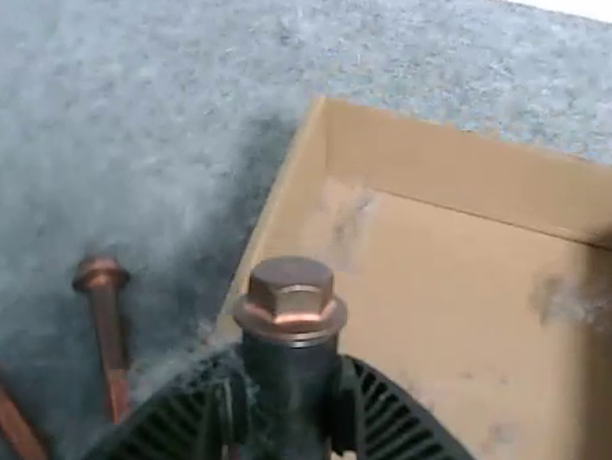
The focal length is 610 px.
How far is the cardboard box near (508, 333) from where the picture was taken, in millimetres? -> 247 mm from the camera.
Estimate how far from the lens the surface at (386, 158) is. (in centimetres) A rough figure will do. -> 26 cm.
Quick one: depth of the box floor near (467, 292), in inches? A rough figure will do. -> Maybe 10 in.
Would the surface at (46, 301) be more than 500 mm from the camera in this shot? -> no
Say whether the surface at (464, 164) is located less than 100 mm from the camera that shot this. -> no
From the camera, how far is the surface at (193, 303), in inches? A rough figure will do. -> I'd estimate 10 in.
